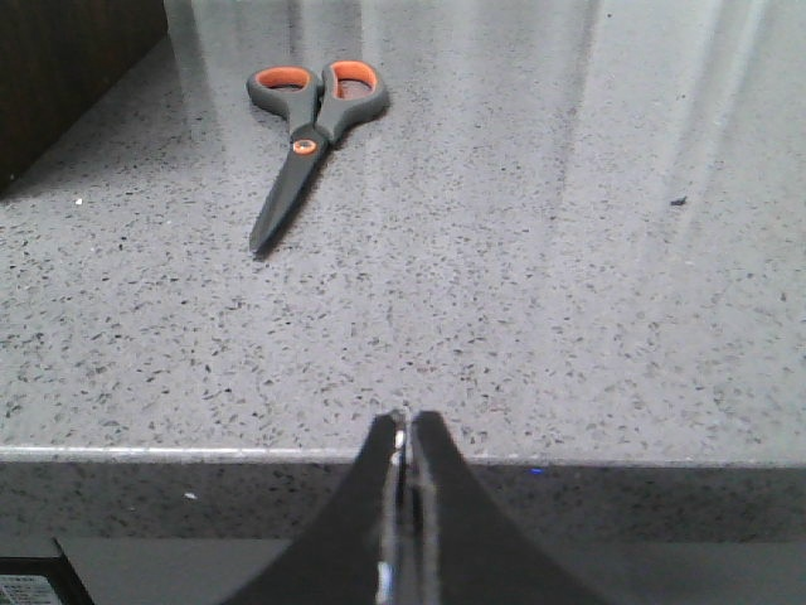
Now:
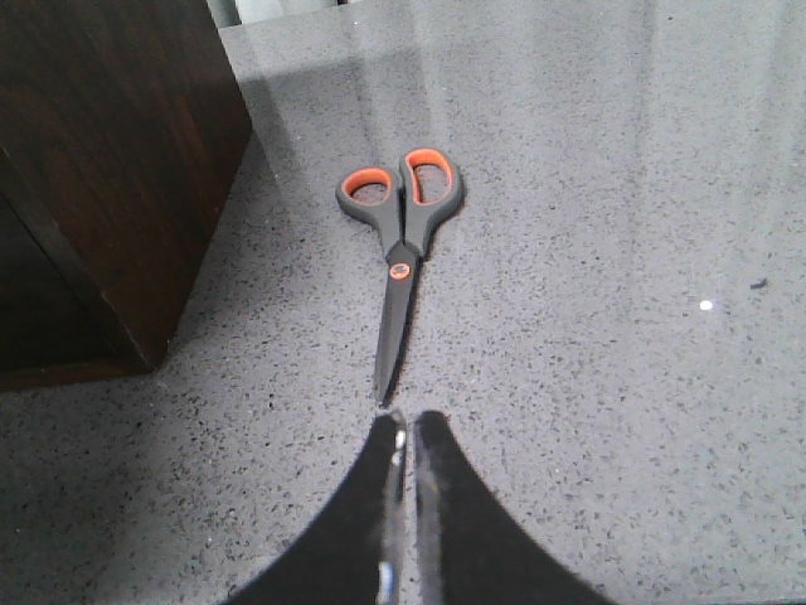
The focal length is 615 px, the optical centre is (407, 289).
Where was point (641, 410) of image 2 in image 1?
[548, 287]
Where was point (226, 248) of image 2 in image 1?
[107, 114]
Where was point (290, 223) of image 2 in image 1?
[189, 104]
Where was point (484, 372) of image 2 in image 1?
[381, 242]
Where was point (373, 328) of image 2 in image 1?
[262, 195]
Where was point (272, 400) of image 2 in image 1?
[123, 242]
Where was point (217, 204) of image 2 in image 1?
[107, 74]
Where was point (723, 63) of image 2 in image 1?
[656, 49]
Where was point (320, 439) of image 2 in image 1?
[173, 281]
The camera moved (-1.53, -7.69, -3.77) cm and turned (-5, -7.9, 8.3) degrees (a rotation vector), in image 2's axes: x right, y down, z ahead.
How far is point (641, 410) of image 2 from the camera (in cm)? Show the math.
Match in image 1: (548, 287)
Lens distortion: small
Corrected for the turn = (548, 287) rotated by (5, 7.9, -8.3) degrees = (636, 204)
Parallax in y = 204 - 410 = -206 px
Pixels from centre = 204 - 289 = -85 px
Depth = (focal length * move down - pixels from centre * move ahead) / parallax = (615 * (-7.69) - (-85) * (-3.77)) / (-206) = (-4729.35 - 320.45) / (-206) = -5049.8 / (-206) = 24.5 cm
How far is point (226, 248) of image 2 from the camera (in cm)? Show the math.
Match in image 1: (107, 114)
Lens distortion: small
Corrected for the turn = (107, 114) rotated by (5, 7.9, -8.3) degrees = (175, 105)
Parallax in y = 105 - 248 = -143 px
Pixels from centre = 105 - 289 = -184 px
Depth = (focal length * move down - pixels from centre * move ahead) / parallax = (615 * (-7.69) - (-184) * (-3.77)) / (-143) = (-4729.35 - 693.68) / (-143) = -5423.03 / (-143) = 37.9 cm
